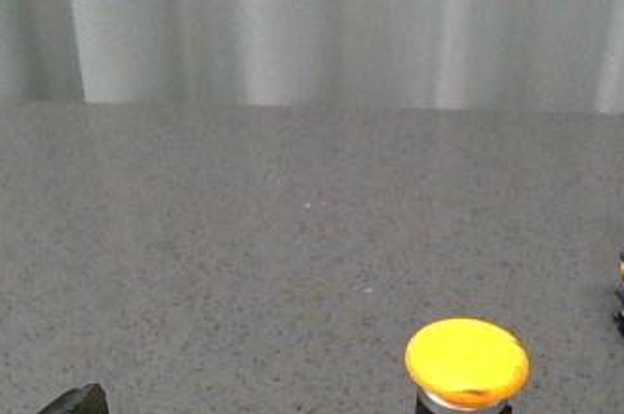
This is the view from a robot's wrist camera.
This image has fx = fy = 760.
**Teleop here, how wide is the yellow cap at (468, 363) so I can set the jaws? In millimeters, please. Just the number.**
38

